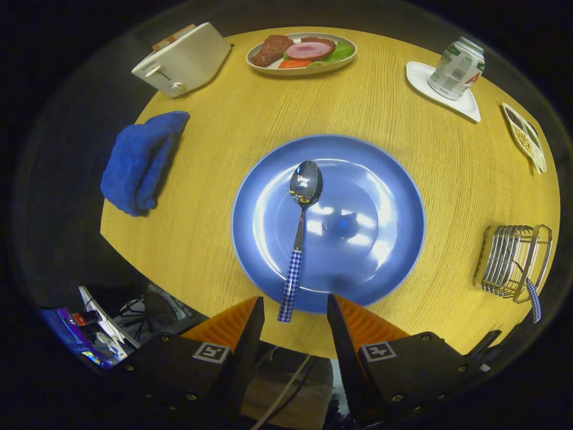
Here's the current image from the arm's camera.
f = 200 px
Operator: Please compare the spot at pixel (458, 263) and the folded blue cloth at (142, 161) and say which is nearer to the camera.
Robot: spot at pixel (458, 263)
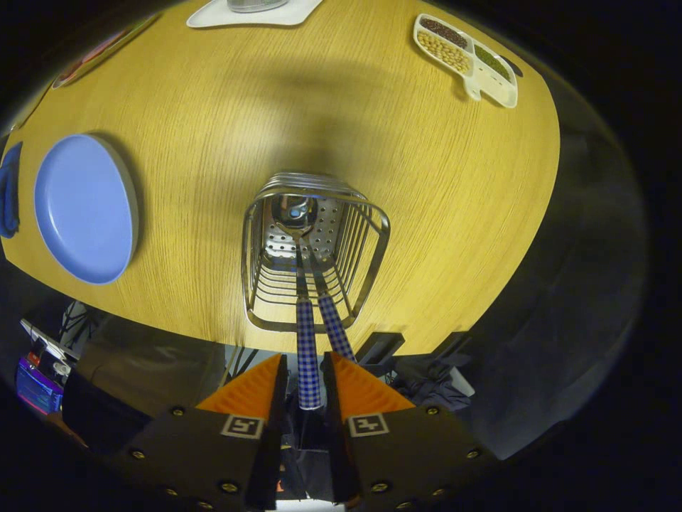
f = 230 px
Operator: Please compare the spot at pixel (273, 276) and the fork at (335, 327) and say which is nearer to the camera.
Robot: fork at (335, 327)
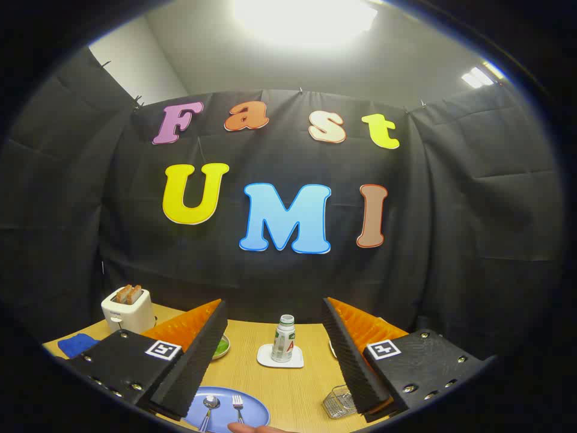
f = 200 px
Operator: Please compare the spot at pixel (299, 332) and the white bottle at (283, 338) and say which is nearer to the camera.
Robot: white bottle at (283, 338)
